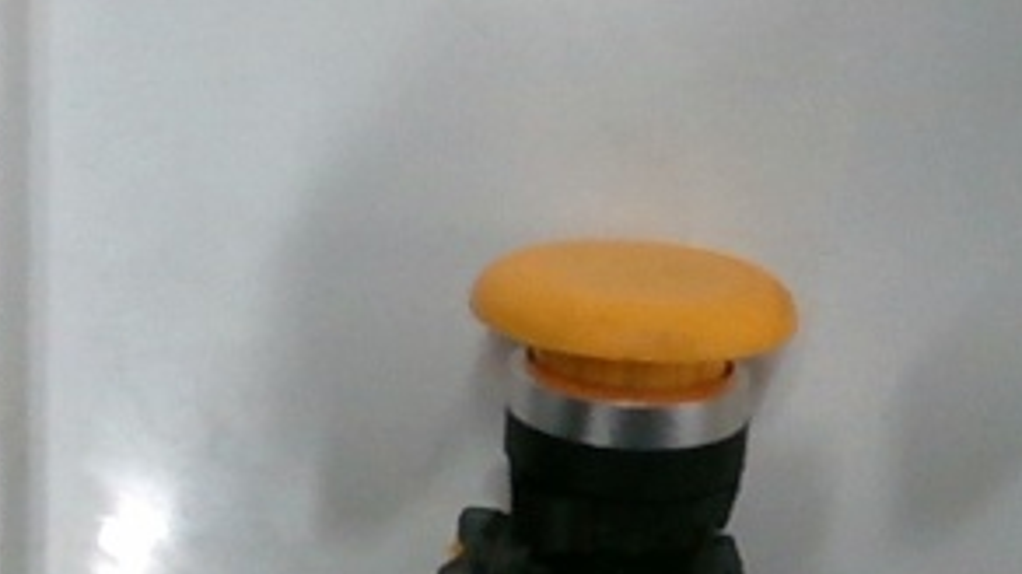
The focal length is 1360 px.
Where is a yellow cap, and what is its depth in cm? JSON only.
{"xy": [617, 320], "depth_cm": 16.8}
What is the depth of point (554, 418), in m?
0.170
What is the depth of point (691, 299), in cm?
17.1
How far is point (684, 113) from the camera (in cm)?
18.8
